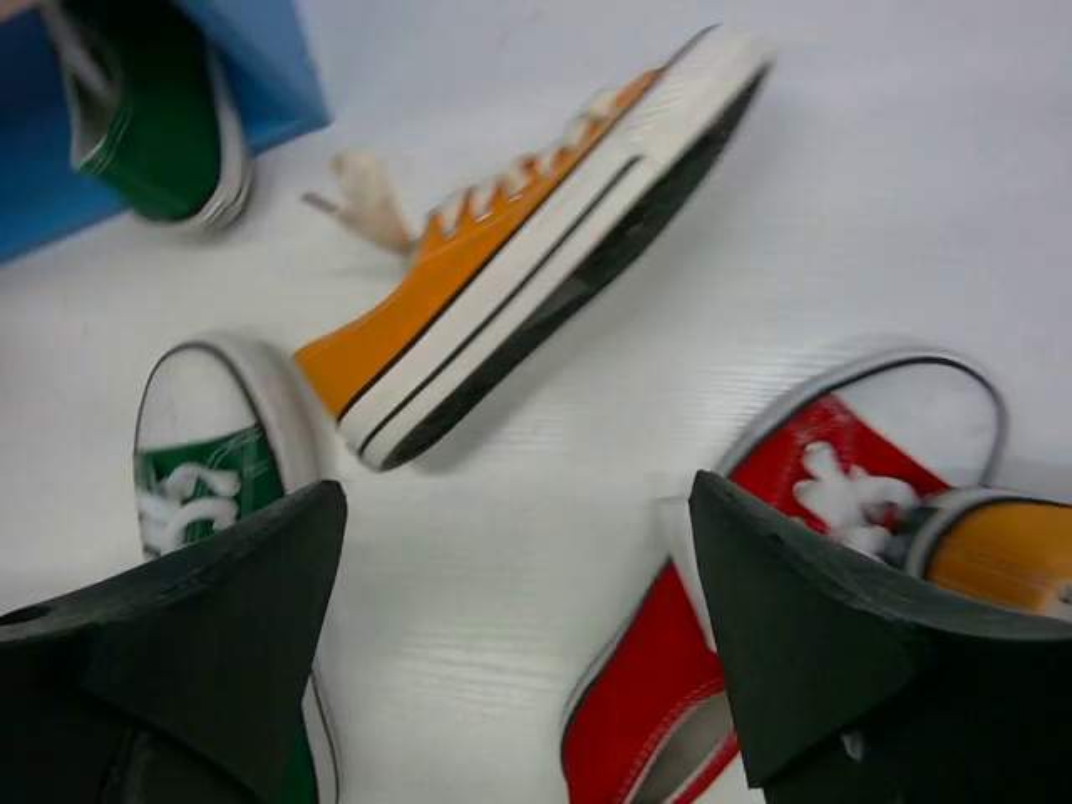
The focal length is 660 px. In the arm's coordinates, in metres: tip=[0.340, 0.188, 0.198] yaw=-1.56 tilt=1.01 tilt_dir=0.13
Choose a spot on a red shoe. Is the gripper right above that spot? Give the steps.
Red shoe: pixel (670, 722)
Going straight down, the gripper lands at: (595, 490)
Offset right in the picture ~ 0.032 m
Offset up in the picture ~ -0.091 m
Picture right, in the arm's axes = (cos(yaw), sin(yaw)) = (cos(-1.56), sin(-1.56)) = (0.011, -1.000)
Picture up, in the arm's axes = (-sin(yaw), cos(yaw)) = (1.000, 0.011)
Move = offset right * picture right + offset up * picture up = 0.032 * (0.011, -1.000) + (-0.091) * (1.000, 0.011) = (-0.091, -0.033) m
New position = tip + move = (0.340, 0.188) + (-0.091, -0.033) = (0.249, 0.155) m
Distance to move = sqrt((-0.091)**2 + (-0.033)**2) = 0.097 m
Lined up (within 0.02 m)? 0.097 >= 0.02, so no
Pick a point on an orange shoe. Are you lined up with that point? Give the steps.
Orange shoe: pixel (521, 235)
Going straight down, the gripper lands at: (595, 490)
Offset right in the picture ~ -0.017 m
Offset up in the picture ~ 0.096 m
Picture right, in the arm's axes = (cos(yaw), sin(yaw)) = (cos(-1.56), sin(-1.56)) = (0.011, -1.000)
Picture up, in the arm's axes = (-sin(yaw), cos(yaw)) = (1.000, 0.011)
Move = offset right * picture right + offset up * picture up = -0.017 * (0.011, -1.000) + 0.096 * (1.000, 0.011) = (0.096, 0.018) m
New position = tip + move = (0.340, 0.188) + (0.096, 0.018) = (0.436, 0.206) m
Distance to move = sqrt(0.096**2 + 0.018**2) = 0.098 m
Lined up (within 0.02 m)? 0.098 >= 0.02, so no
